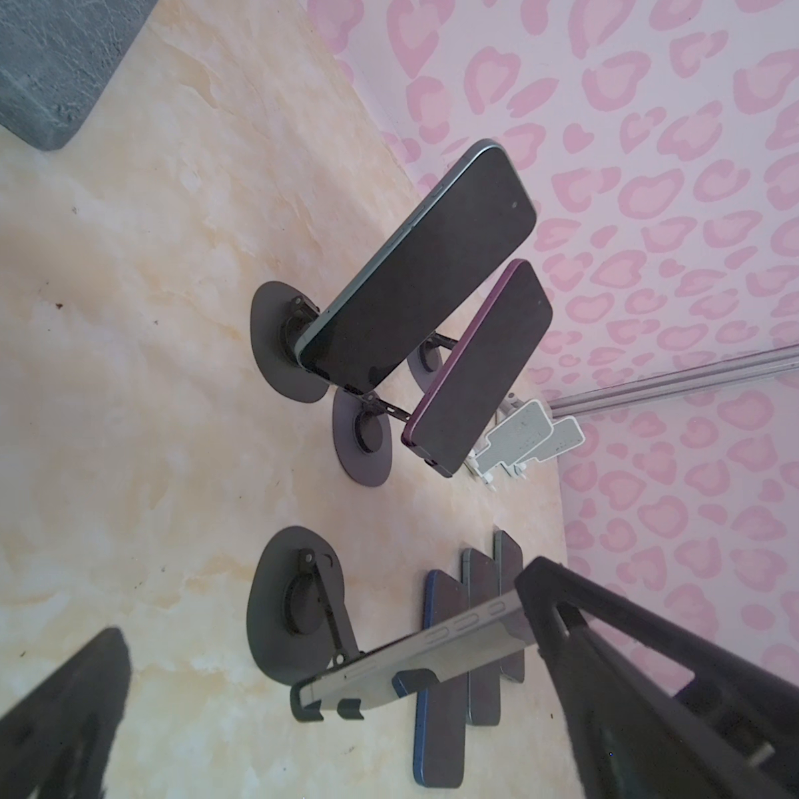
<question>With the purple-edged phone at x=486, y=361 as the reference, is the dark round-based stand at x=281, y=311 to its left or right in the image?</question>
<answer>left</answer>
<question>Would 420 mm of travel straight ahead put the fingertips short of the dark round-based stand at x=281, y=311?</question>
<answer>nope</answer>
